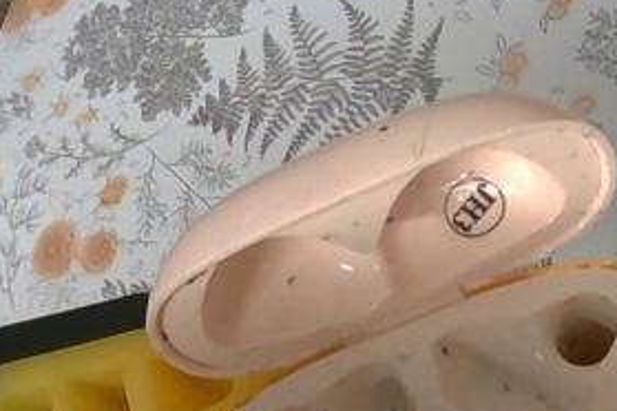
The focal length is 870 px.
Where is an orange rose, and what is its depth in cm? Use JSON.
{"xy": [56, 244], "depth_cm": 55.3}
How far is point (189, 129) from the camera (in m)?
0.51
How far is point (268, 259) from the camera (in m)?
0.10
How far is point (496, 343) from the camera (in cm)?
9.3
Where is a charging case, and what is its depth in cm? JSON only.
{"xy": [503, 394], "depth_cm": 9.2}
